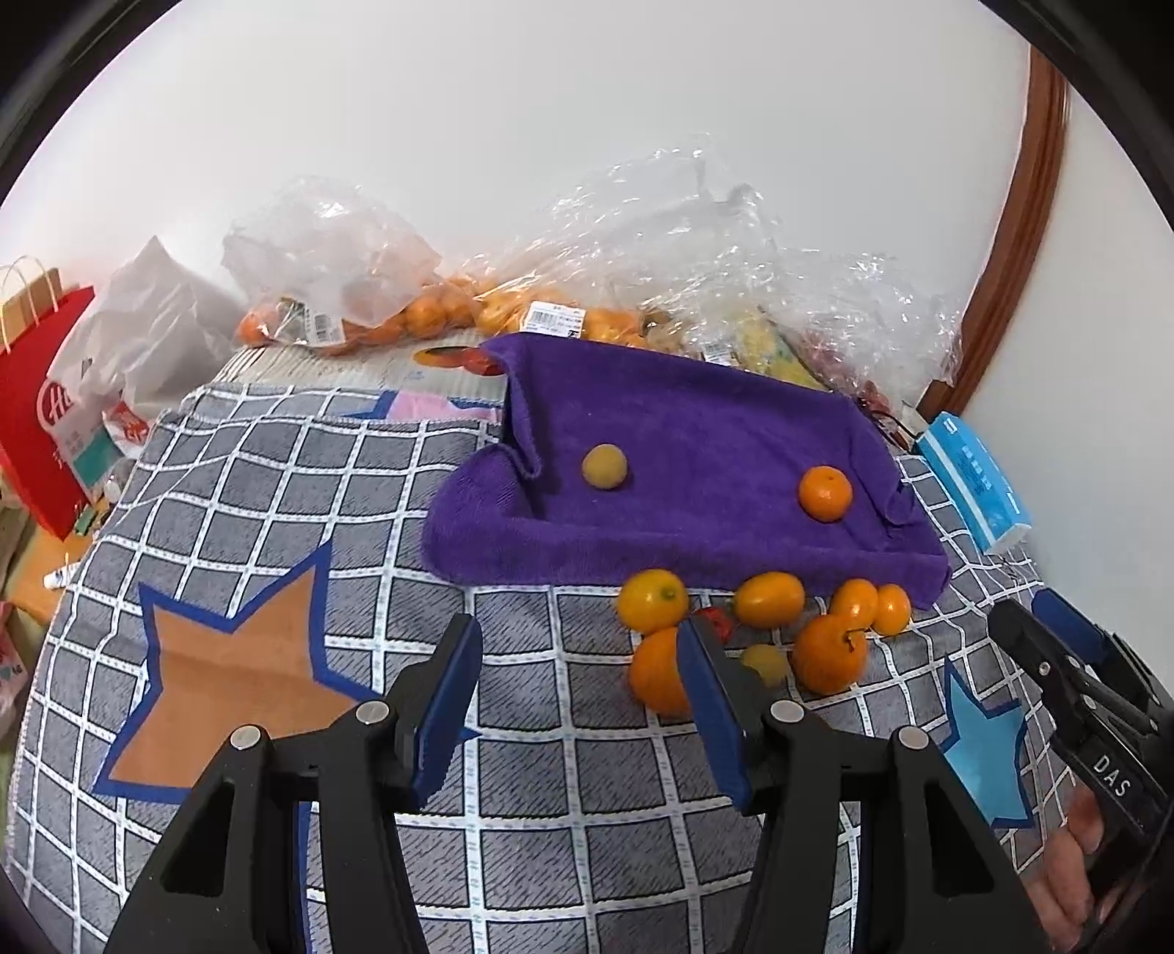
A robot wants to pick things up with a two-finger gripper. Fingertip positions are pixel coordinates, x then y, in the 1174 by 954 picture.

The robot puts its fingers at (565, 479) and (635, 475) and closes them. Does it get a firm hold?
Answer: Yes

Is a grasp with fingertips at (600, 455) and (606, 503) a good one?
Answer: Yes

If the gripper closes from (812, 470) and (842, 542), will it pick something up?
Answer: Yes

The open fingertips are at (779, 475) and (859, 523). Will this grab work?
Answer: Yes

